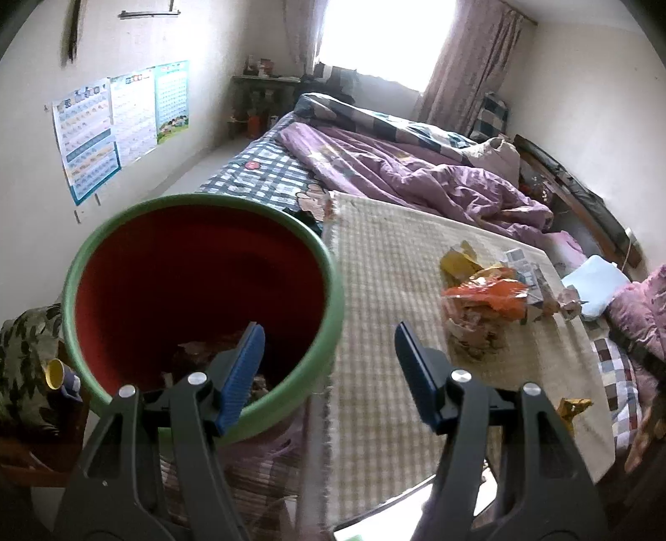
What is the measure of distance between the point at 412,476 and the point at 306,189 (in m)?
1.040

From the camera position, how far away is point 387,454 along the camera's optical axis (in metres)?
0.168

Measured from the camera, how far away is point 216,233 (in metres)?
0.269

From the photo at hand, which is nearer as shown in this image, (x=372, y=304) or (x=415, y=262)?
(x=372, y=304)

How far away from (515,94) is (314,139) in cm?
252.3

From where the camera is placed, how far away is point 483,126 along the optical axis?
2095 mm

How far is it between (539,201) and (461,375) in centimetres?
205.4

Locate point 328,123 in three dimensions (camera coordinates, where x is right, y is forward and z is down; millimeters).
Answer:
(-30, 1501, -964)

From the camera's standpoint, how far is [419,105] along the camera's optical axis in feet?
7.319

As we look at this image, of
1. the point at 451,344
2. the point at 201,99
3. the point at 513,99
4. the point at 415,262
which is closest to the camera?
the point at 451,344

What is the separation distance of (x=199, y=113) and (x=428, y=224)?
2.167 meters

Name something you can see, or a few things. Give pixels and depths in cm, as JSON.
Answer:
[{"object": "round red badge", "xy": [251, 164], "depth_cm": 107.4}, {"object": "blue-and-white packet", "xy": [521, 266], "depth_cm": 30.7}]

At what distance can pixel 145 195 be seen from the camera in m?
1.383

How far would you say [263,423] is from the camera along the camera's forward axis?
0.124 metres

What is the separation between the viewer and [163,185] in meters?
1.549

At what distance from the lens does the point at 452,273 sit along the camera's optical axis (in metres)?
0.328

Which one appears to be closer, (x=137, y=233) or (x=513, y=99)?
(x=137, y=233)

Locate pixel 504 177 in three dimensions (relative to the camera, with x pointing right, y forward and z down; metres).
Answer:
(1.123, 1.338, -0.593)
